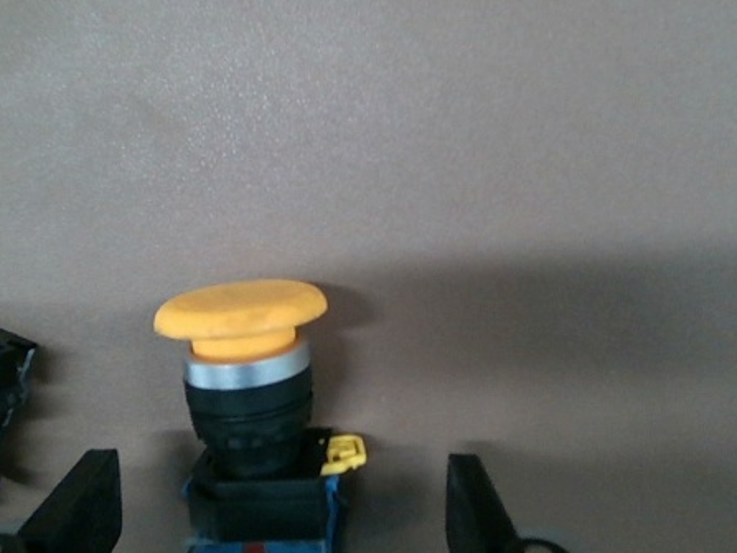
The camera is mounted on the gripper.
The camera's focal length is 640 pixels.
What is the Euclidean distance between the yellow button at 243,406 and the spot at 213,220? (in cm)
4.9 cm.

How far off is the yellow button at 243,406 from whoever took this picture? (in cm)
13.9 cm.

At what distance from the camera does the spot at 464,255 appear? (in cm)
15.8 cm.

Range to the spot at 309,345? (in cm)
15.0 cm.

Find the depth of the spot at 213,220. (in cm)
16.0 cm.

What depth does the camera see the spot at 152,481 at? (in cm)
16.9 cm.

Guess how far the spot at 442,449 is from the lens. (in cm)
16.4 cm.

